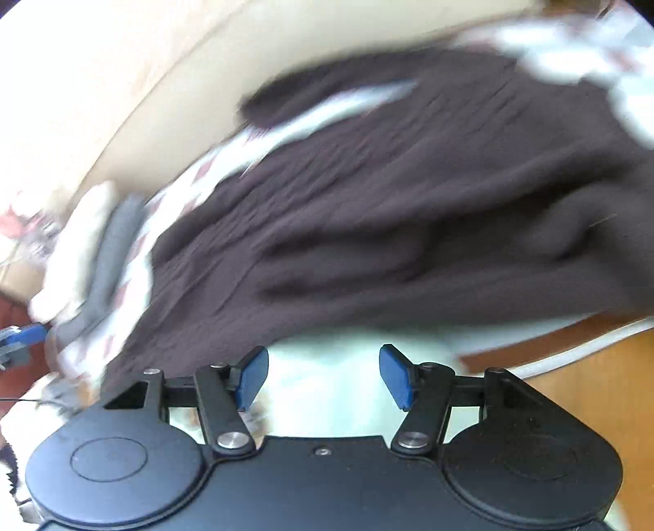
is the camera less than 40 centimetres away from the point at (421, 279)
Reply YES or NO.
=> YES.
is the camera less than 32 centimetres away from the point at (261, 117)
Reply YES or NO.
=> NO.
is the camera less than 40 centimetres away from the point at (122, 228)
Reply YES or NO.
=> NO.
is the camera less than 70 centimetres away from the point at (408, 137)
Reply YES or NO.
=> YES.
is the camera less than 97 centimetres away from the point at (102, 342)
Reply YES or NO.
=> YES.
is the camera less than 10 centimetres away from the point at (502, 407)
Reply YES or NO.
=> YES.
